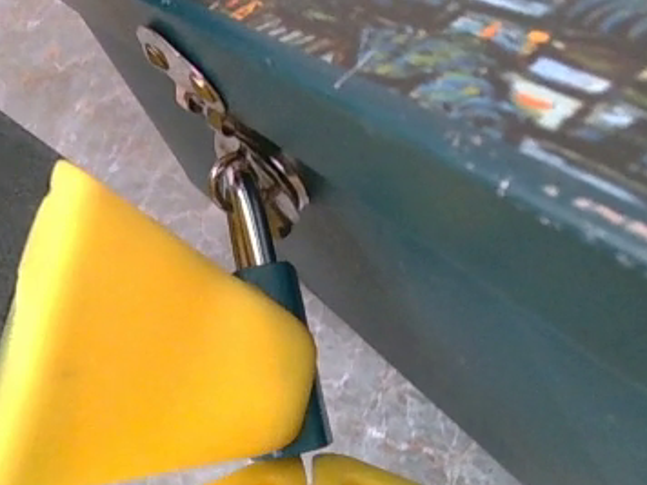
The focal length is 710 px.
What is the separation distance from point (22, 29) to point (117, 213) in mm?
460

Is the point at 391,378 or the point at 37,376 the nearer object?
the point at 37,376

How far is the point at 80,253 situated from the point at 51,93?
1.179 ft

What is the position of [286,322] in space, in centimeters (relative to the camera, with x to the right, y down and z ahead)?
(-0.4, 1.0, 8.5)

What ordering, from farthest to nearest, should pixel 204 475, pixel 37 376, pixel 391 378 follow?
1. pixel 204 475
2. pixel 391 378
3. pixel 37 376

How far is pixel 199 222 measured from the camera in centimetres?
25.8

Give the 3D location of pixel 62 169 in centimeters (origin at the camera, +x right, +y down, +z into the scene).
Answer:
(-2.6, -0.7, 7.1)

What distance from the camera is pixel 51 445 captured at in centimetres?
6.8

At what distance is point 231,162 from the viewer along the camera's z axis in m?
0.106

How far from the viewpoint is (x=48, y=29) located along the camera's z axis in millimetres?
439

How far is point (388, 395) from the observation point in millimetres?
180

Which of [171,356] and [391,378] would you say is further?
[391,378]

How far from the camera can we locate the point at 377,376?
0.604 ft

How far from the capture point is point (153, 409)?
74 millimetres

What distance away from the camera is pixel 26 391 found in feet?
0.218

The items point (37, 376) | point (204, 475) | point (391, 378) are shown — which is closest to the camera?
point (37, 376)

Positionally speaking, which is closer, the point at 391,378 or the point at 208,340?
the point at 208,340

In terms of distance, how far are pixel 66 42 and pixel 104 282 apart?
38.4 cm

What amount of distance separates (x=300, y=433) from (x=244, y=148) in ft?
0.138

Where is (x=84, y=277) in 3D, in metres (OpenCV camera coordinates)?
(-0.023, 0.003, 0.069)

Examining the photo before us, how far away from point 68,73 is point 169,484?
0.854 ft

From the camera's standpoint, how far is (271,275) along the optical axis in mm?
95

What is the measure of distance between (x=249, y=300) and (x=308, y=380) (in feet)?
0.043
